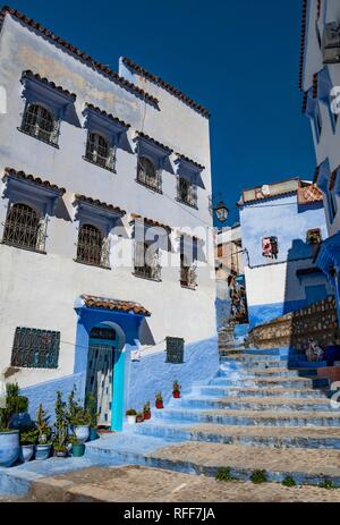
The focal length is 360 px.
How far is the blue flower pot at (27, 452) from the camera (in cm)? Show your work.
Endpoints: (27, 445), (27, 462)
True size ~ 36.4 cm
Size in pixels = 462 - 445 = 17 px
Distance = focal length * true size / size in pixels = 360 * 36.4 / 17 = 770.8 cm
